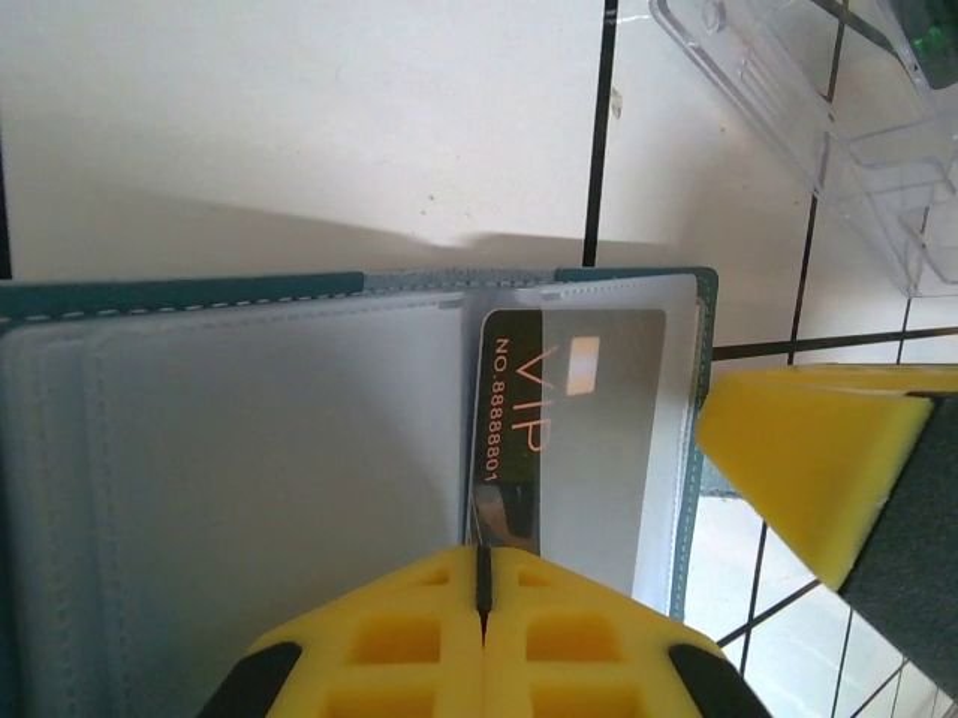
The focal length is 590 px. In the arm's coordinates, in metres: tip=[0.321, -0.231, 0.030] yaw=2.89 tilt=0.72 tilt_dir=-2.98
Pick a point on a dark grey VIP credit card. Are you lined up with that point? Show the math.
Dark grey VIP credit card: at (566, 388)
Going straight down, the gripper lands at: (410, 527)
Offset right in the image ~ 0.018 m
Offset up in the image ~ 0.028 m
Image right, in the arm's axes = (cos(yaw), sin(yaw)) = (cos(2.89), sin(2.89)) = (-0.969, 0.249)
Image up, in the arm's axes = (-sin(yaw), cos(yaw)) = (-0.249, -0.969)
Move = offset right * image right + offset up * image up = 0.018 * (-0.969, 0.249) + 0.028 * (-0.249, -0.969) = (-0.024, -0.023) m
Target = tip + move = (0.321, -0.231) + (-0.024, -0.023) = (0.297, -0.254) m
Distance to move = sqrt((-0.024)**2 + (-0.023)**2) = 0.033 m
Lined up (within 0.02 m)? 0.033 >= 0.02, so no
